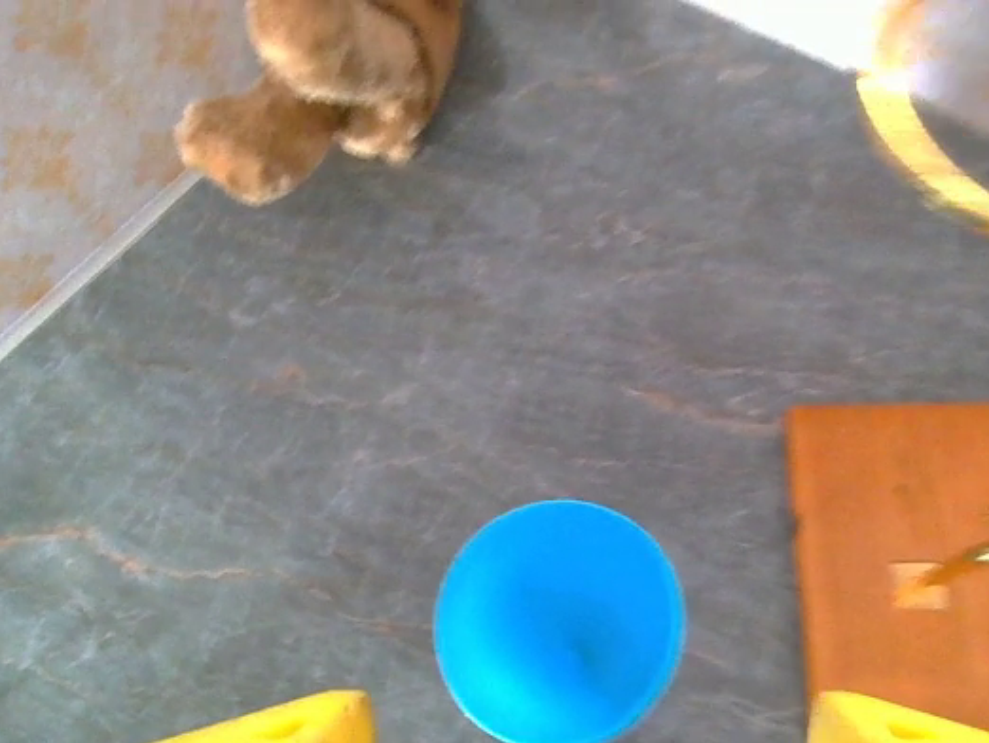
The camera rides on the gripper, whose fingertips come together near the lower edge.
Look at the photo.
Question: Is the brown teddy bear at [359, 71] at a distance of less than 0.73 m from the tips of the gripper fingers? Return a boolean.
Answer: True

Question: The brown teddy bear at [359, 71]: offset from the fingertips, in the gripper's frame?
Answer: Left 0.131 m, up 0.083 m, forward 0.395 m

